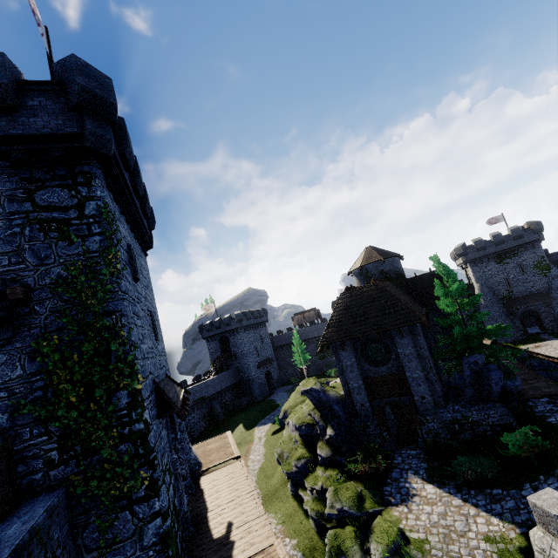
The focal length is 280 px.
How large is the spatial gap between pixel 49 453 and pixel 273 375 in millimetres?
55211

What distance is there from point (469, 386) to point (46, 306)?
20.5 meters

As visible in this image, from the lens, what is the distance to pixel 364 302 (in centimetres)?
1991

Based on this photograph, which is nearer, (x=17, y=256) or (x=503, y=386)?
(x=17, y=256)

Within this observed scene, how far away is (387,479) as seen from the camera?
15.4 metres

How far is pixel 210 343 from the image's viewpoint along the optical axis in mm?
59219

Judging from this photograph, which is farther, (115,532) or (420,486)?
(420,486)

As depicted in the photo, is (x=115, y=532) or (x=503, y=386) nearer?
(x=115, y=532)

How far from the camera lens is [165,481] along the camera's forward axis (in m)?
8.97

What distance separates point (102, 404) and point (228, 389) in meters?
47.2

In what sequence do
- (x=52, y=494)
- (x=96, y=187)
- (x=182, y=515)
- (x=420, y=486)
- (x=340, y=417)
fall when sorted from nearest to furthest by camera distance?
(x=52, y=494) < (x=96, y=187) < (x=182, y=515) < (x=420, y=486) < (x=340, y=417)

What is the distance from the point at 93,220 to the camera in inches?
364

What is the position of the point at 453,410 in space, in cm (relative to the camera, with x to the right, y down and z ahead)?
(1032, 775, 1647)

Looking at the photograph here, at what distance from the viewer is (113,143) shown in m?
11.2

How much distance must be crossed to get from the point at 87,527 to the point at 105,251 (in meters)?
7.66

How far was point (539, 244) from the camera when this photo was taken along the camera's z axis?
143 ft

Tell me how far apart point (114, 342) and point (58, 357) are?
1.40 meters

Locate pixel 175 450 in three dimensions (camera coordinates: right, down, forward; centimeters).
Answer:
(-510, 845, 1377)

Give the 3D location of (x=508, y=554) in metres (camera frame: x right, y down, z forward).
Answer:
(8.58, 10.27, 10.41)

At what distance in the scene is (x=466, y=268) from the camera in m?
49.4

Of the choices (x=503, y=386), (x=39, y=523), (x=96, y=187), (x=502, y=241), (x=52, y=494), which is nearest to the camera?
(x=39, y=523)

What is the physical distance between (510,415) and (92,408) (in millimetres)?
19621

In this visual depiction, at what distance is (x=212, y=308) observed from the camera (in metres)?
59.0
